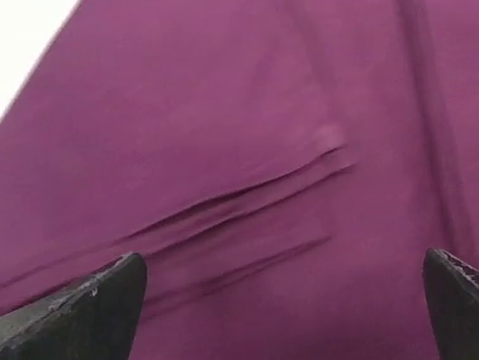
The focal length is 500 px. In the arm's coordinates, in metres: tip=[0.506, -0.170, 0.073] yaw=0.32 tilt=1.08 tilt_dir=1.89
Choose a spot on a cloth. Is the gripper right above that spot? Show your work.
Cloth: pixel (474, 47)
Spot straight below the gripper: (290, 269)
Error right in the image: about 0.074 m
Error up in the image: about 0.088 m
Image right, in the arm's axes = (cos(yaw), sin(yaw)) = (cos(0.32), sin(0.32)) = (0.949, 0.315)
Image up, in the arm's axes = (-sin(yaw), cos(yaw)) = (-0.315, 0.949)
Move = error right * image right + error up * image up = 0.074 * (0.949, 0.315) + 0.088 * (-0.315, 0.949) = (0.043, 0.107) m
Goal = tip + move = (0.506, -0.170) + (0.043, 0.107) = (0.549, -0.063) m
Length of the move = sqrt(0.043^2 + 0.107^2) = 0.115 m
Lined up (within 0.02 m)? 0.115 >= 0.02, so no
